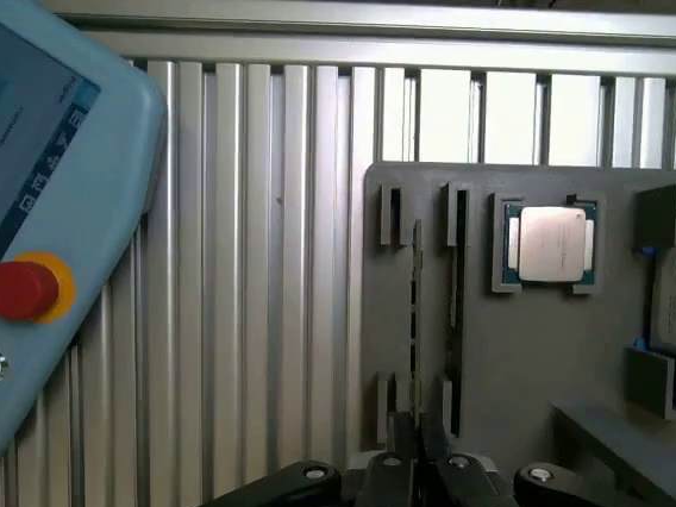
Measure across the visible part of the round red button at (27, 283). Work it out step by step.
True size ≈ 2.8 cm
Endpoints: (27, 262), (27, 320)
Size in pixels = 320 - 262 = 58 px
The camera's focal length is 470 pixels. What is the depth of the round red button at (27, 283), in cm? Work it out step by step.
Depth = focal length × true size / size in pixels = 470 × 2.8 / 58 = 22.7 cm
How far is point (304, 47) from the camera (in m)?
0.28
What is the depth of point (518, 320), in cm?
28.0
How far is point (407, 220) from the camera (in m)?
0.28
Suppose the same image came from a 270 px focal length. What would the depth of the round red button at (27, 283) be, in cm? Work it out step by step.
Depth = focal length × true size / size in pixels = 270 × 2.8 / 58 = 13.0 cm
